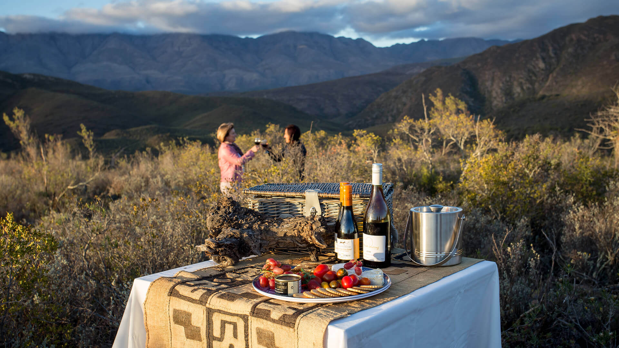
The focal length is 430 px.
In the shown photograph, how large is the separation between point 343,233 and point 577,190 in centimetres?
513

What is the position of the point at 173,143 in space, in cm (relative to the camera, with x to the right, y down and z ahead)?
(-506, -112, 1598)

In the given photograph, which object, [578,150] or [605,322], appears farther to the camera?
[578,150]

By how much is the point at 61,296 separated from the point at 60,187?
19.8 ft

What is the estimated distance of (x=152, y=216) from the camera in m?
4.21

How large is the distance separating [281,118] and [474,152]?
4348 cm

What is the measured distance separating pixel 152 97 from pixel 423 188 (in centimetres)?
5594

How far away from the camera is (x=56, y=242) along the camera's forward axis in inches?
107

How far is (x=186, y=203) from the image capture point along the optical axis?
4.59 m

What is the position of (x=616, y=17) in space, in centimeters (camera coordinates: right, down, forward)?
(2983, -1525, 4184)

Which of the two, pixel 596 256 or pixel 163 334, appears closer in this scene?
pixel 163 334

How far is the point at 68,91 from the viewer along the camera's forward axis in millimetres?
52312

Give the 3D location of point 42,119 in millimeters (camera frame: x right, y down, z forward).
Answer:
(-26577, -5405, 42812)

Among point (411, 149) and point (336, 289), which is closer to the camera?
point (336, 289)

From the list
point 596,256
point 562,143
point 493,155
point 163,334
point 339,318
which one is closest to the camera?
point 339,318

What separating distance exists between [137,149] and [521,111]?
26156mm

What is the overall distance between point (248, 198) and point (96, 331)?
153 cm

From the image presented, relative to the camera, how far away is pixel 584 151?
29.5ft

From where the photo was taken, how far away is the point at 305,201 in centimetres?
207

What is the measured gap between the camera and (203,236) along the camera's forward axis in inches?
158

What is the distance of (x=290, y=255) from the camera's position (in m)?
2.07

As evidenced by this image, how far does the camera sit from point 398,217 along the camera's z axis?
430 cm

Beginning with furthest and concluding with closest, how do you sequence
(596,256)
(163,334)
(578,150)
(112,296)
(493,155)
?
(578,150), (493,155), (596,256), (112,296), (163,334)
